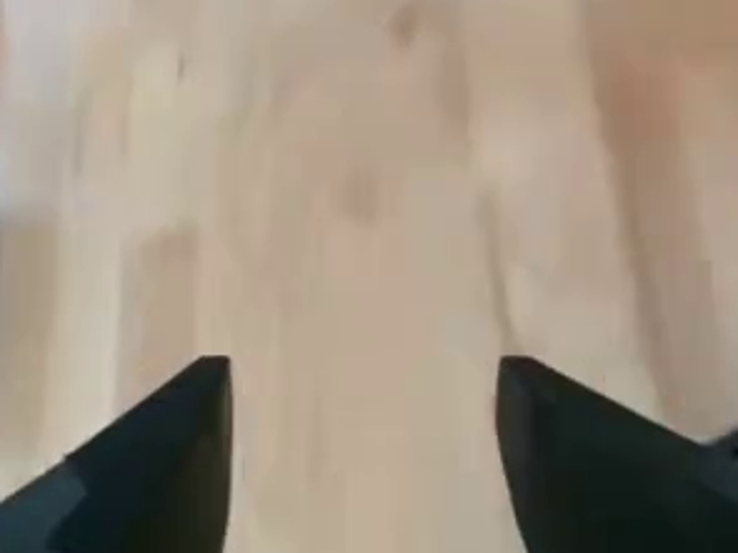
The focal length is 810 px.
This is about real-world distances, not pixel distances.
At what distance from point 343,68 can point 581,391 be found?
0.297 meters

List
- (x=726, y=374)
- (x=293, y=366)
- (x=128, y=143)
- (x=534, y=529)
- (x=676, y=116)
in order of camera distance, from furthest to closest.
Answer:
(x=128, y=143)
(x=293, y=366)
(x=676, y=116)
(x=726, y=374)
(x=534, y=529)

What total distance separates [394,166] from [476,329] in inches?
3.13

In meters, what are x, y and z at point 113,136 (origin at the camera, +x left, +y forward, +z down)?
(0.139, 0.429, -0.076)

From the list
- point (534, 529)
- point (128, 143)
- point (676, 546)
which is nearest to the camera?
point (676, 546)

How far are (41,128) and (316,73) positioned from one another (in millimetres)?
190

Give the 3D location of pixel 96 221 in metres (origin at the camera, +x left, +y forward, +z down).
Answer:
(0.145, 0.417, -0.029)

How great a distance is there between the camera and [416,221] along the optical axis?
33.0 cm

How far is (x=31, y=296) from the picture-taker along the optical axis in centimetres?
42.5

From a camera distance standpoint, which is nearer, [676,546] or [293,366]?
[676,546]

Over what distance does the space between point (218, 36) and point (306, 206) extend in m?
0.120

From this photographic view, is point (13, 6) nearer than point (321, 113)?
No

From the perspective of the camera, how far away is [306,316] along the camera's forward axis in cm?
34.1

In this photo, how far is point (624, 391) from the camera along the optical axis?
0.910 ft

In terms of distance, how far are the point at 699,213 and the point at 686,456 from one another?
224 mm

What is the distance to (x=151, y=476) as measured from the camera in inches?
2.72

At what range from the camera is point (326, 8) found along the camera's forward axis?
38.3cm

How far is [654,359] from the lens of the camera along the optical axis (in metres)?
0.275

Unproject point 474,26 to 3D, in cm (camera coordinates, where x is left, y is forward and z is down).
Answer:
(-4.3, 34.2, -10.5)

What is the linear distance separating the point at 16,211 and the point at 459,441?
0.296 metres

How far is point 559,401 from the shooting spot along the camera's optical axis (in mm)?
89

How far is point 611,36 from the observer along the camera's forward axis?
312 mm

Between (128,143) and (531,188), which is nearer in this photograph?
(531,188)
